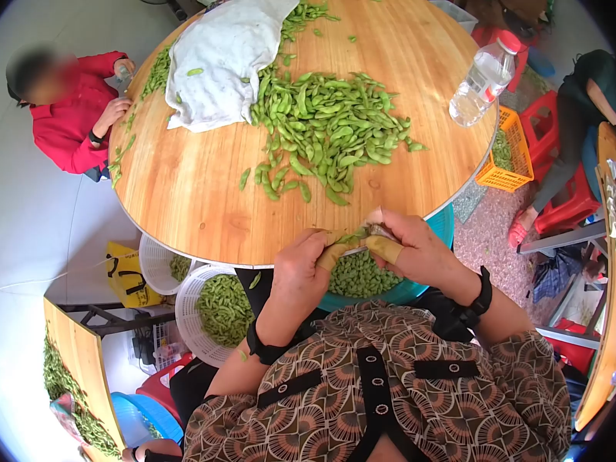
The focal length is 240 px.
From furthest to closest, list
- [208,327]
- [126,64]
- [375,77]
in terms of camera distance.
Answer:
[208,327]
[126,64]
[375,77]

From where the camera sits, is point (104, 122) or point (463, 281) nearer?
point (463, 281)

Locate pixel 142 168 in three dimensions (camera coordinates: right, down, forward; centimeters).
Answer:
(-39.7, -15.1, 45.5)

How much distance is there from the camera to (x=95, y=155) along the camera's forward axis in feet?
1.805

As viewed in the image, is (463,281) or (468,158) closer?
(463,281)

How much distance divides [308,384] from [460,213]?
1.167m

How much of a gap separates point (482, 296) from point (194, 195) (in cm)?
48.4

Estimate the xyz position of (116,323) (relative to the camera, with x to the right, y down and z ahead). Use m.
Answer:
(-0.705, 0.352, 0.619)

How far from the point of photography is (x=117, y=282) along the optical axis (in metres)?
0.865

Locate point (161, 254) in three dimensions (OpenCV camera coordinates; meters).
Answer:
(-0.823, 0.139, 1.148)

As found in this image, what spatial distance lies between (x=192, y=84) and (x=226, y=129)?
0.165 meters

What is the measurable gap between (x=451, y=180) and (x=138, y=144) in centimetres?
71.4

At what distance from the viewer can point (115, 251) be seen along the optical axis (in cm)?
96.6

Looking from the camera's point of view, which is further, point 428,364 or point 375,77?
point 375,77

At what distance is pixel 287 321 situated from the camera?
26.4 centimetres

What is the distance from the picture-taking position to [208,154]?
0.421 metres

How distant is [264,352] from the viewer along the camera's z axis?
0.272 m

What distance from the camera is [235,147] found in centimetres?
41.2

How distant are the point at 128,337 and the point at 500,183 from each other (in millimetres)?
2282

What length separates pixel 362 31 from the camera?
17.01 inches

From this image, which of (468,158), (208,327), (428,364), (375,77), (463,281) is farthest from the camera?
(208,327)

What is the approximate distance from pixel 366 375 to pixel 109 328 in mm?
818

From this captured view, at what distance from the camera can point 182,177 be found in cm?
42.4
